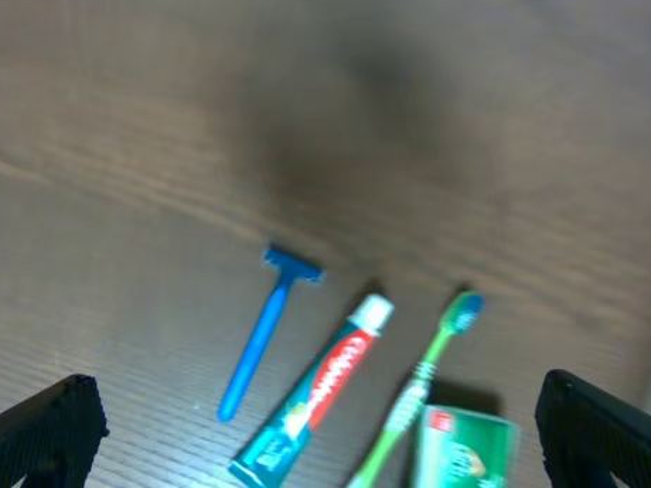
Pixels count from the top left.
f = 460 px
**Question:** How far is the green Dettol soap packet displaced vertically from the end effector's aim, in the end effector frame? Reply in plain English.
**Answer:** Roughly 0.162m down.

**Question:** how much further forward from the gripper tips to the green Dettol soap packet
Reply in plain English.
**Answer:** Roughly 0.124m.

